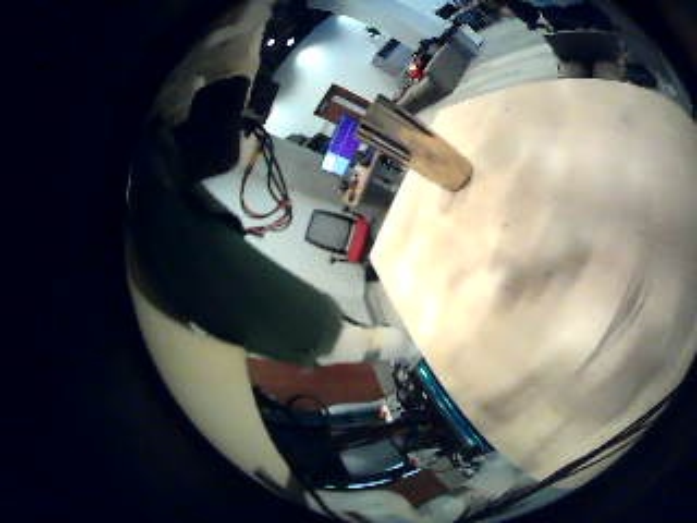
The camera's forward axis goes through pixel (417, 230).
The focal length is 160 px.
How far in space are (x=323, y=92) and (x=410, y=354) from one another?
4294mm

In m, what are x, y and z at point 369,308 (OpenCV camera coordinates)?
(-0.663, 1.049, 2.019)

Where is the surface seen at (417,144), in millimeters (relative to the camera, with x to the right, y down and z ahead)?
(-3, -170, 303)

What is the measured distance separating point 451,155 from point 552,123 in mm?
241

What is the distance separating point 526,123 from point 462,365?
1.767 ft

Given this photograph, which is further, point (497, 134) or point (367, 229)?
point (367, 229)

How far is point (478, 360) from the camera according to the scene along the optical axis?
9.19 inches

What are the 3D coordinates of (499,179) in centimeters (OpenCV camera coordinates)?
(17.6, -10.9, 32.2)

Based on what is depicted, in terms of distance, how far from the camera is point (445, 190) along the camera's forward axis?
0.46 meters

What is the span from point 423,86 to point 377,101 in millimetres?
2538

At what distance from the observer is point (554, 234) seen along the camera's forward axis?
211mm

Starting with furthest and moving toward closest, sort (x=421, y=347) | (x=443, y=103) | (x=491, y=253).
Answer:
1. (x=443, y=103)
2. (x=421, y=347)
3. (x=491, y=253)

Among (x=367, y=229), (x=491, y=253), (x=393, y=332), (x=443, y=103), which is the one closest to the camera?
(x=491, y=253)

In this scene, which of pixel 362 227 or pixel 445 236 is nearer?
pixel 445 236

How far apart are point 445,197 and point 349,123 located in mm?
1741

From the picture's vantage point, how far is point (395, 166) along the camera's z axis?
6.980 feet

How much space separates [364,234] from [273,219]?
1.15 metres

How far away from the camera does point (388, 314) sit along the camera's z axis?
67.14 inches

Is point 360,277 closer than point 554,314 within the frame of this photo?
No

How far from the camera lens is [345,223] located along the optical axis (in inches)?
71.17

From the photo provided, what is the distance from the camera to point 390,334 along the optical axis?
39.0cm

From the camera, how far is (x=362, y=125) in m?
0.26

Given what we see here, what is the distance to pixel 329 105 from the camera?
8.901ft
